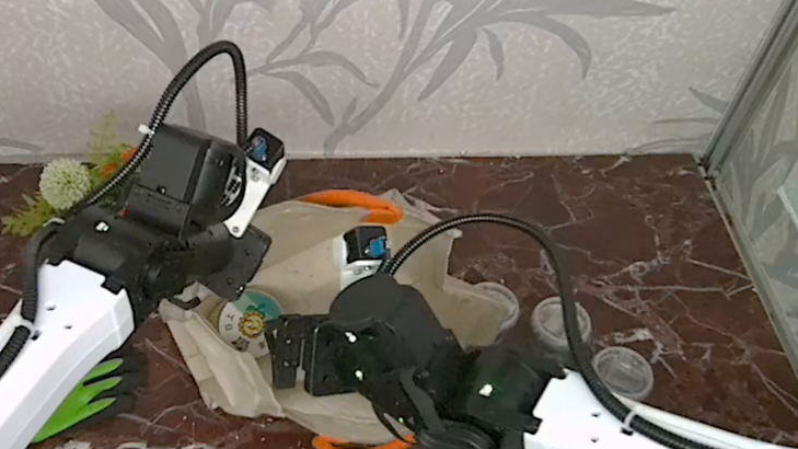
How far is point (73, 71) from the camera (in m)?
1.146
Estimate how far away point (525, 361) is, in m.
0.574
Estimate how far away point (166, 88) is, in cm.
61.6
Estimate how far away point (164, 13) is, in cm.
107.4
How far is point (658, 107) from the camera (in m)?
1.212
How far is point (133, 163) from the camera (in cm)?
61.6
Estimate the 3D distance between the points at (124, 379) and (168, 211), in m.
0.435
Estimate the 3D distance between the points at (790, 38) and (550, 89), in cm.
31.0
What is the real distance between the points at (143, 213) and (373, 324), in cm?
19.2
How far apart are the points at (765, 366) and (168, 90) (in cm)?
84.3
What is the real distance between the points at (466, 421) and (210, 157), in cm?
26.8
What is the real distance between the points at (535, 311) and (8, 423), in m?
0.695
